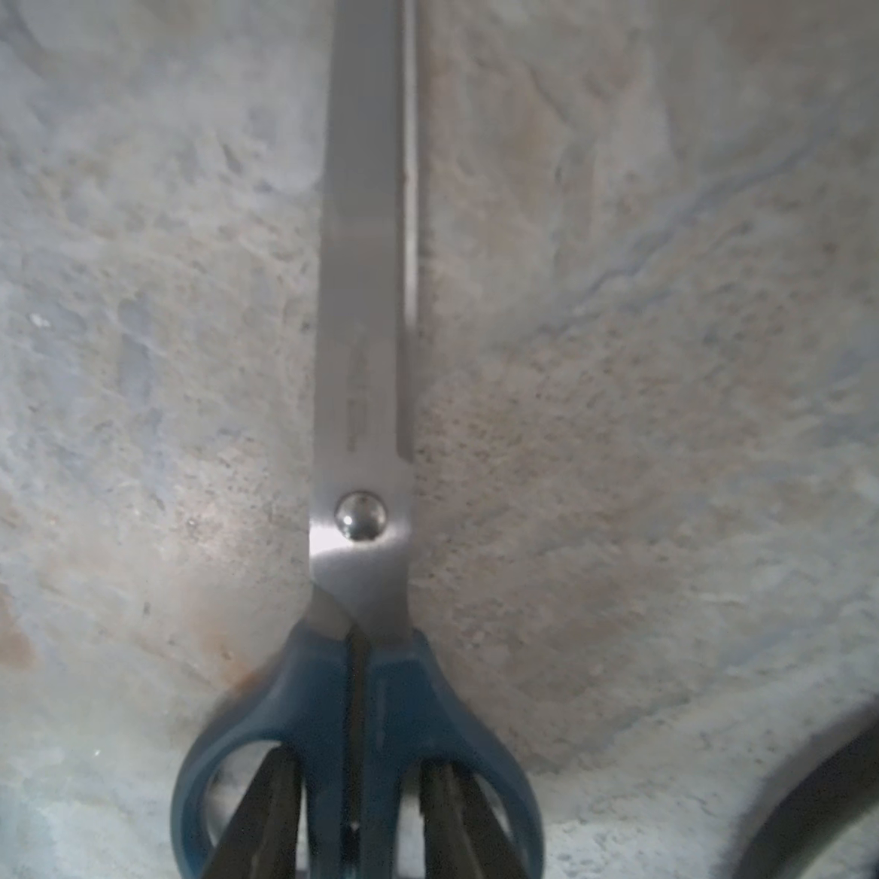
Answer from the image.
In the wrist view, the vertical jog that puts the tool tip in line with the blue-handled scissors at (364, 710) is 0.8 inches up.
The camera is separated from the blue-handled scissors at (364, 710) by 3.2 inches.
